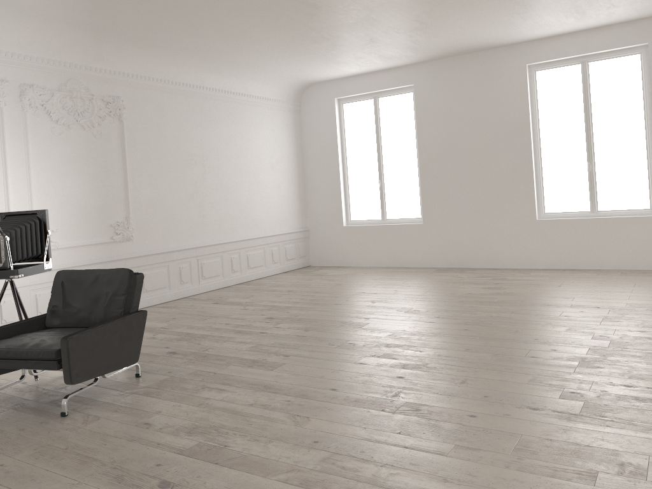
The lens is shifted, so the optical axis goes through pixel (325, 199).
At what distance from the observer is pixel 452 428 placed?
11.3 ft

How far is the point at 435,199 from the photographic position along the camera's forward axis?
411 inches

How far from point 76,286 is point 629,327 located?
17.0 ft

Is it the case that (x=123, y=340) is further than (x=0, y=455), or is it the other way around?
(x=123, y=340)

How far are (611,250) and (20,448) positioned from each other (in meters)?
8.41

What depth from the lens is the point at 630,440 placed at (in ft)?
10.2

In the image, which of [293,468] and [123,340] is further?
[123,340]

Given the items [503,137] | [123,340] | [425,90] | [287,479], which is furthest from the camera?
[425,90]

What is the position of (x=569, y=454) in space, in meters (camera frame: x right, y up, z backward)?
(1.31, -1.37, -3.02)

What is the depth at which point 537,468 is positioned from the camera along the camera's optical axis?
9.49 ft

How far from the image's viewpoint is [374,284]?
8974 mm

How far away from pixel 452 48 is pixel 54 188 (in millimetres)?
6539

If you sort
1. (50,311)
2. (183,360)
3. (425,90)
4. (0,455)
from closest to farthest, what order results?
(0,455), (50,311), (183,360), (425,90)

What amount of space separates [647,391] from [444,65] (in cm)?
744

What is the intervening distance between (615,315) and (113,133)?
6795 millimetres

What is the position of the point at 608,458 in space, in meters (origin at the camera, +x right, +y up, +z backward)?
(1.47, -1.35, -2.94)

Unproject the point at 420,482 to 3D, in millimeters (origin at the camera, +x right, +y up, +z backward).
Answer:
(475, -1423, -2825)

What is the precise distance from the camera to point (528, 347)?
16.4ft

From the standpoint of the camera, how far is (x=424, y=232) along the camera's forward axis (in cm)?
1059

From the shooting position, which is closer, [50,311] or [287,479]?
[287,479]

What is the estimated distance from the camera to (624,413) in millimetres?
3484

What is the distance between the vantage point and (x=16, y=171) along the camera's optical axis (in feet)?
22.4

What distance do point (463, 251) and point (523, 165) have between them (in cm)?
185
